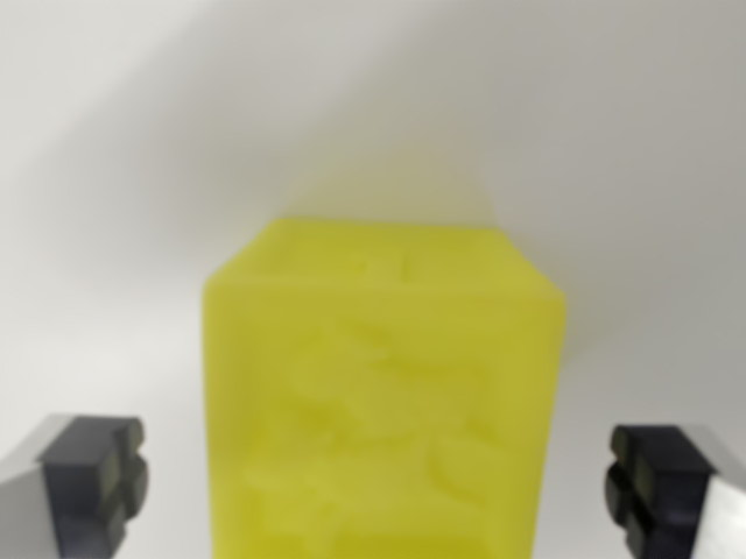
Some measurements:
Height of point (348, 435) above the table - 51 mm
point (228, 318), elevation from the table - 50 mm
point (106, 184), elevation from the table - 0 mm
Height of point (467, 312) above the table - 50 mm
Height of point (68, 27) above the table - 0 mm
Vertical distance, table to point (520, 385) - 51 mm
